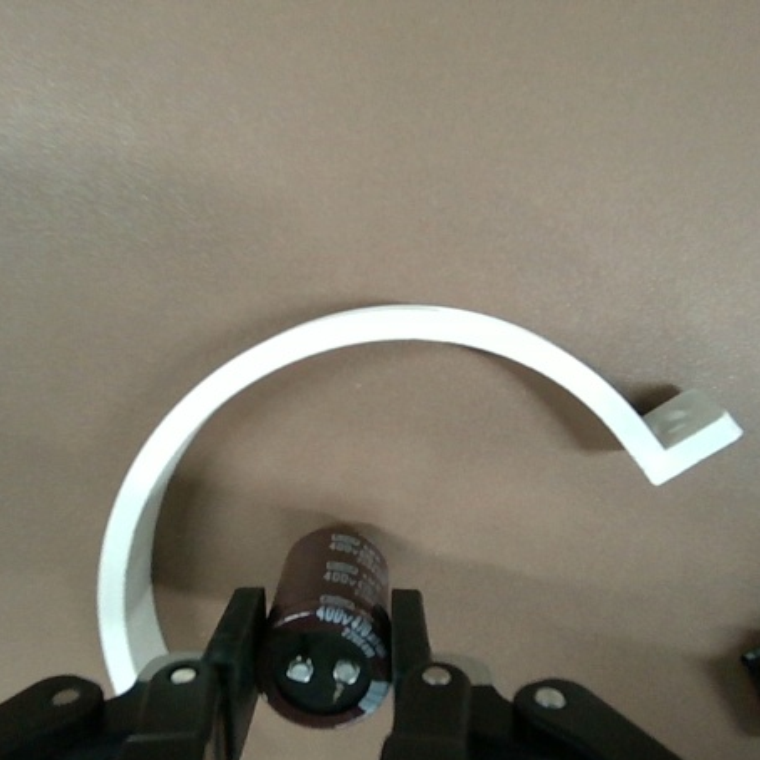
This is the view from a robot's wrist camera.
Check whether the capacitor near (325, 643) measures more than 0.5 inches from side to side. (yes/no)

Yes.

